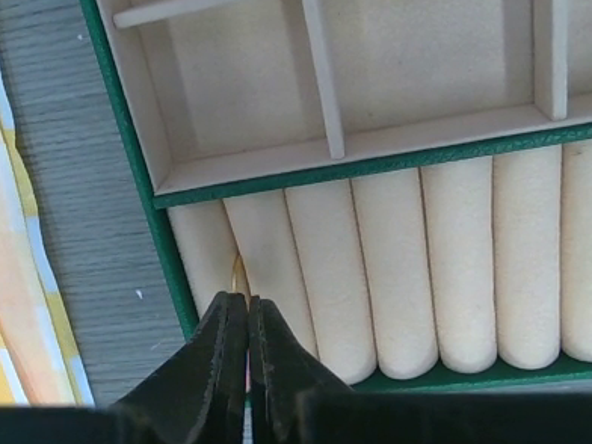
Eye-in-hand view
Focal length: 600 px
Between the spot at (290, 5) and the spot at (112, 216), the one closer to the camera is the spot at (290, 5).
The camera's distance to the spot at (302, 123) comes out to 6.3in.
A straight line from the spot at (262, 358) to the spot at (363, 363) would be 3.3in long.
The direct distance between the spot at (290, 5) and the spot at (391, 150) works out to 1.7in.
